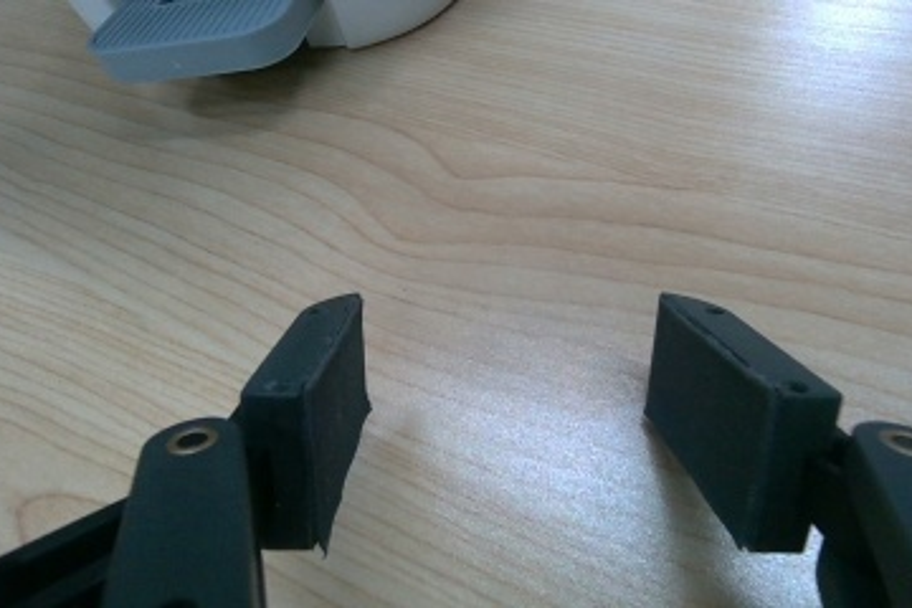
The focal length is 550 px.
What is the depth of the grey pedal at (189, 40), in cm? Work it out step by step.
True size ≈ 6.7 cm
Edges: (89, 40), (300, 40)
Size in pixels = 300 − 89 = 211 px
Distance from the camera = focal length × true size ÷ size in pixels = 550 × 6.7 ÷ 211 = 17.5 cm
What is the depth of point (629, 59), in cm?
17.0
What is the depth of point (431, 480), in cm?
10.9
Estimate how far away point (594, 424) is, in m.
0.110
